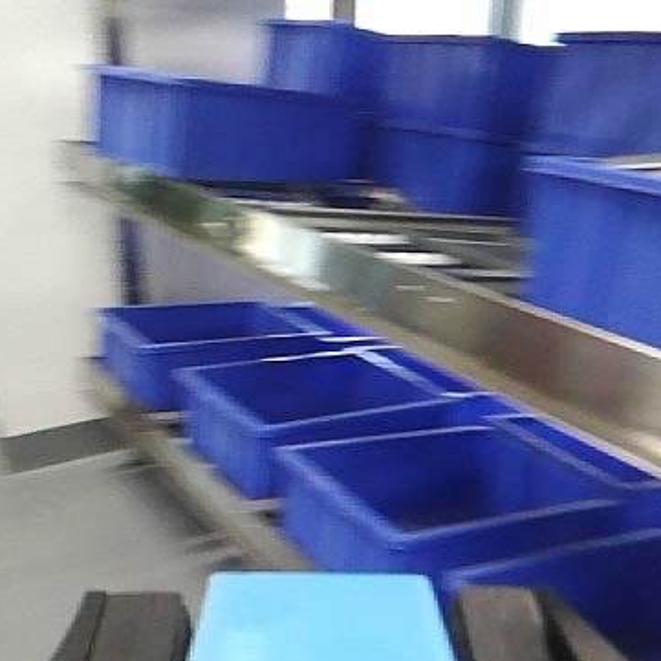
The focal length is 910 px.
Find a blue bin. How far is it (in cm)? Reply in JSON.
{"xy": [191, 129], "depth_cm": 164.8}
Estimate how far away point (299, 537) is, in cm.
142.8
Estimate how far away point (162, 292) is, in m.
2.460
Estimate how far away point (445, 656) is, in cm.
10.3
